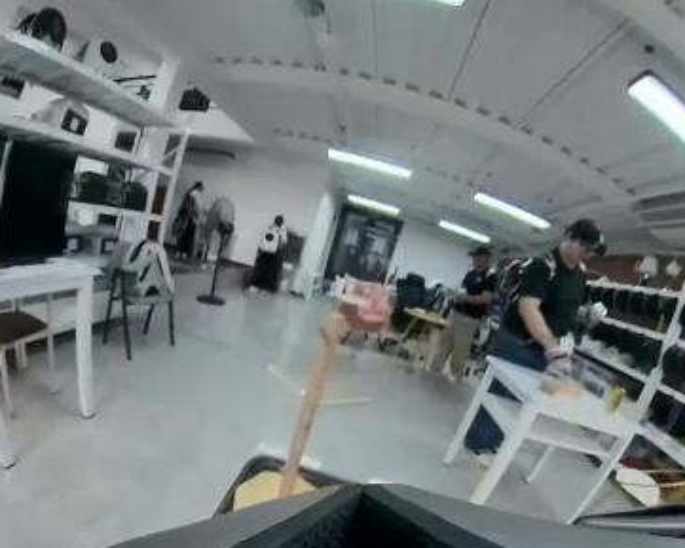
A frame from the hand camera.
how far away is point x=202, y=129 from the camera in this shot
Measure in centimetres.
505.9 centimetres.
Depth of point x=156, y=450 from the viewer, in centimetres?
108.4 centimetres.
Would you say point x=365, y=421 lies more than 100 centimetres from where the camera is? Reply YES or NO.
YES.
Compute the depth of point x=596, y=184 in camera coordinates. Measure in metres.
2.523 metres.
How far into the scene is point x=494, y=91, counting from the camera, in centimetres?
230.8 centimetres.
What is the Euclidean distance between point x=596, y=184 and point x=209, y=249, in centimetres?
621.2 centimetres.
